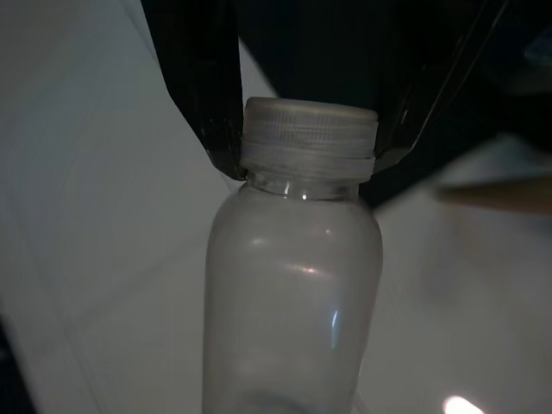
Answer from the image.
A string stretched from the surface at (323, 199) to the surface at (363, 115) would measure 2.2 cm.
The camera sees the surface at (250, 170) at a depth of 8.6 cm.
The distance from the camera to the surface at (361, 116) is 7.8 cm.
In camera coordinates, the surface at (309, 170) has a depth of 8.0 cm.
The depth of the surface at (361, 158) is 8.2 cm.
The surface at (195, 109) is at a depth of 7.3 cm.
